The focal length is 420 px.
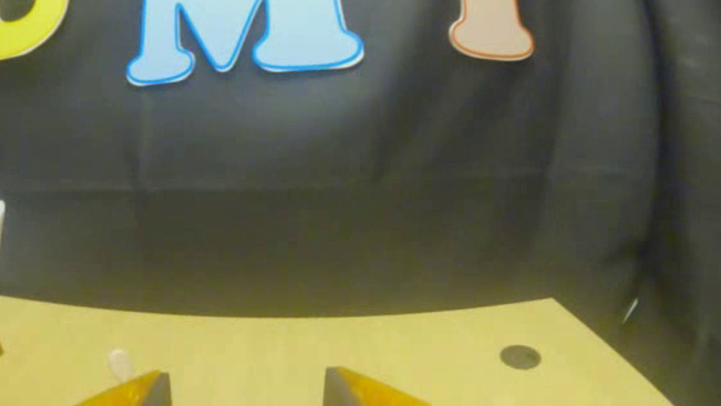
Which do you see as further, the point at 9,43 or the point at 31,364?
the point at 9,43

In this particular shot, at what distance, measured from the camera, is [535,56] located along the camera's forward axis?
566mm

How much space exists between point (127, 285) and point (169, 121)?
31.5cm

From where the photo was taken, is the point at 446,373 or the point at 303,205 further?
the point at 303,205

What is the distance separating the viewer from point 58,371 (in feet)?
1.09

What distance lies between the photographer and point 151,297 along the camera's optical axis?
59.2 centimetres

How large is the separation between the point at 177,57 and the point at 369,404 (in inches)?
22.71

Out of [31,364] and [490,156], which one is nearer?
[31,364]

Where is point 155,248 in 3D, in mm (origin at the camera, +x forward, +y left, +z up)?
(576, 313, -81)

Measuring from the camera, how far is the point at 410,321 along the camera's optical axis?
52.7cm

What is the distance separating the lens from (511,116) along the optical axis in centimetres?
58.7

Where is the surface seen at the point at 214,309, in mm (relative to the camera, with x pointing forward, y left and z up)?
(607, 225, -196)

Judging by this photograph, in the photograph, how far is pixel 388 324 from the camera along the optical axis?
0.52 meters

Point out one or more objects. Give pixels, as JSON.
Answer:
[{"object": "pale toothbrush", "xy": [120, 362]}]

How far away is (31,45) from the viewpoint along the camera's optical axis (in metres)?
0.48

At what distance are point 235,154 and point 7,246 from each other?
488 mm

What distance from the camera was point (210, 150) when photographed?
555 millimetres

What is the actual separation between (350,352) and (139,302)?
1.235 feet
